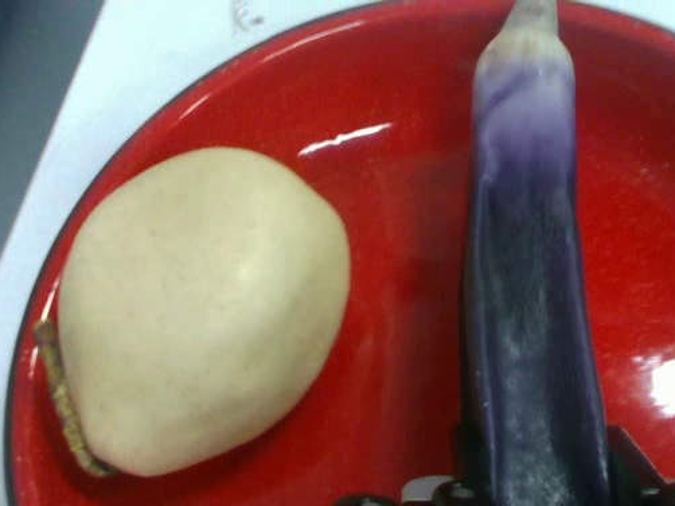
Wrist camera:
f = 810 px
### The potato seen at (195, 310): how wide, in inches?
3.3 in

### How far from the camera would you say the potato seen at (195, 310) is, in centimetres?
19.5 cm

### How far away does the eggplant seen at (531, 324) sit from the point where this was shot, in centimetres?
18.1 cm

